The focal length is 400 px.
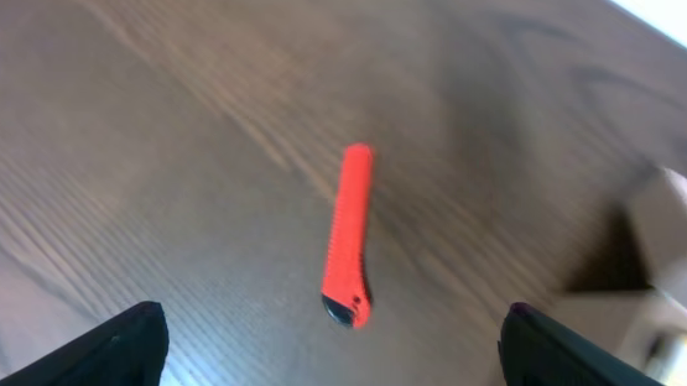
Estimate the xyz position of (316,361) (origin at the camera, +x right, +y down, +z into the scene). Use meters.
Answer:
(-0.021, 0.127, 0.305)

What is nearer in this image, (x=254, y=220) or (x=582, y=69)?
(x=254, y=220)

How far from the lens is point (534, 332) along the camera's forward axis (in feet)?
0.272

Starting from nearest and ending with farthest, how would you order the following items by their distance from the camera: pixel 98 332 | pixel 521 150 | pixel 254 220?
pixel 98 332 < pixel 254 220 < pixel 521 150

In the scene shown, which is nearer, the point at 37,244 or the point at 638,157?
the point at 37,244

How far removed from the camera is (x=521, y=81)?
1.243ft

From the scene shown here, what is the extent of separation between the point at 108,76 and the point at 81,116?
4.4 centimetres

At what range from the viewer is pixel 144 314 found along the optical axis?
85 millimetres

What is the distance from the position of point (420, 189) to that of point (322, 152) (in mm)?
89

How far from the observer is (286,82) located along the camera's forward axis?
14.17 inches

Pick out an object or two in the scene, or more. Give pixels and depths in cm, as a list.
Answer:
- red cutter (348,235): 31.5 cm

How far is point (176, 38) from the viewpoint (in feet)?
1.188

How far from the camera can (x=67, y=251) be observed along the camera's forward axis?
12.19 inches

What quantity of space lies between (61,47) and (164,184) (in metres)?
0.167

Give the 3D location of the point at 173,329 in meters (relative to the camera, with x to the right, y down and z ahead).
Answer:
(-0.129, 0.104, 0.302)

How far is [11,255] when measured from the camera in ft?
1.003

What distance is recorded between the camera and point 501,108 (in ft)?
1.215

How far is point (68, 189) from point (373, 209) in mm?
252
